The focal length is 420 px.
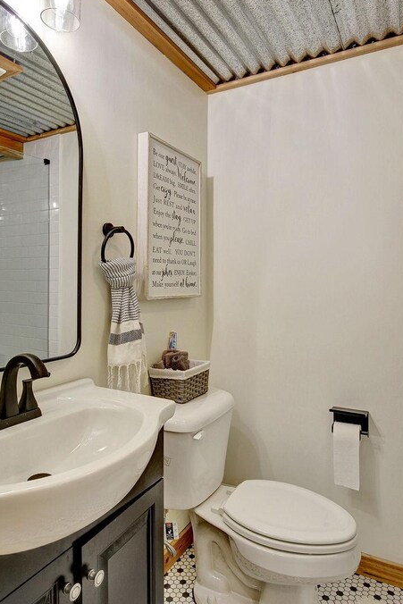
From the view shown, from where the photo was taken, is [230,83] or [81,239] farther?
[230,83]

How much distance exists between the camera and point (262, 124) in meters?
2.03

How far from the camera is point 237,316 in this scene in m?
2.14

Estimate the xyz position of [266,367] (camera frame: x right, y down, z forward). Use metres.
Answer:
(0.32, 0.32, 2.08)

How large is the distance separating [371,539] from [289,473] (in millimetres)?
413

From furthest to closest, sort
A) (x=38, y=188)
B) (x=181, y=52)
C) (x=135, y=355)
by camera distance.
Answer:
(x=181, y=52) > (x=135, y=355) > (x=38, y=188)

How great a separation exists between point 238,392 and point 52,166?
4.66 feet

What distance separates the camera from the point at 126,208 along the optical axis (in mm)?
1571

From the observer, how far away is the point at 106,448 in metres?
1.08

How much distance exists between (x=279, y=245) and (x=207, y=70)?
3.03ft

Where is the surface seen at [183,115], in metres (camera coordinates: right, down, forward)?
(-0.09, -0.89, 1.93)

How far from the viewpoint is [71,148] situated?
128 centimetres

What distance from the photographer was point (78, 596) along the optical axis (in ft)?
2.88

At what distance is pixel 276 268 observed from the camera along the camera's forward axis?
203 cm

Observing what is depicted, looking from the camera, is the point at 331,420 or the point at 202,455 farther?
the point at 331,420

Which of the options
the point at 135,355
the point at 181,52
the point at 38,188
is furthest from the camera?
the point at 181,52

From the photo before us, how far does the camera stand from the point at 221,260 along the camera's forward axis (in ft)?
7.11

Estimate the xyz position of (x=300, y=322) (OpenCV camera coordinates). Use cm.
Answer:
(46, 9, 199)

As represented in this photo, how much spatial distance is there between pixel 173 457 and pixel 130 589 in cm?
54

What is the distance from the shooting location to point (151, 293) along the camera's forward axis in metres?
1.67

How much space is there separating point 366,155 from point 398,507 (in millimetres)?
1517

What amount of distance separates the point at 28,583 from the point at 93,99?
4.43ft

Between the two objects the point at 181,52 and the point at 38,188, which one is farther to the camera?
the point at 181,52
